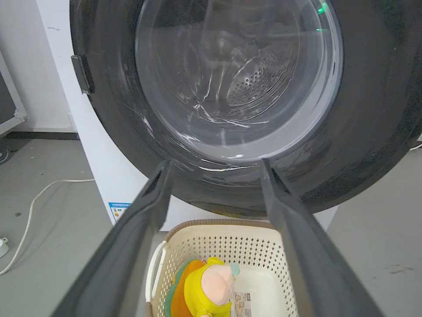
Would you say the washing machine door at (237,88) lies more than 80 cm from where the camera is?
no

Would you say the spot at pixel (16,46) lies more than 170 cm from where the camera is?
no

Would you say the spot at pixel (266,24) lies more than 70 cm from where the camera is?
no

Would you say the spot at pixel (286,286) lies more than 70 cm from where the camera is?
no

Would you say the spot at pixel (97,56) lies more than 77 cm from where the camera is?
no

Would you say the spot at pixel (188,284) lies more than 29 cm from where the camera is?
yes

